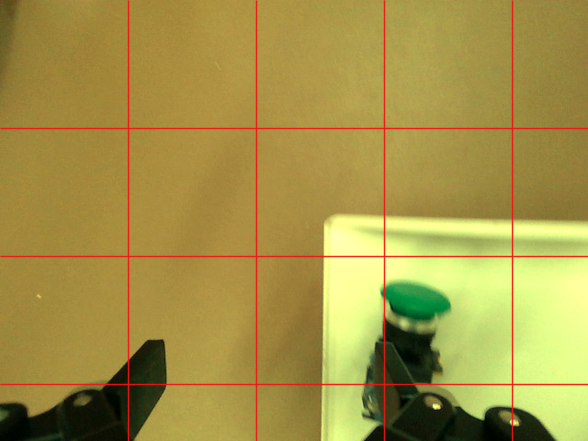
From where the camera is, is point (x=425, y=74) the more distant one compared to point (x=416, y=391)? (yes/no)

yes

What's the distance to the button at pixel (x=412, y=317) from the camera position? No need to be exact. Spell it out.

two hundred five millimetres

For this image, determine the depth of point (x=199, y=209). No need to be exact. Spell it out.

three hundred forty millimetres

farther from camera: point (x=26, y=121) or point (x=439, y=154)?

point (x=26, y=121)

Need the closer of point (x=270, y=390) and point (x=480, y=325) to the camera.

point (x=480, y=325)

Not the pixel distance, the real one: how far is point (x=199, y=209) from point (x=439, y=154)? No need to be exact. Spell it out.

two hundred eighteen millimetres

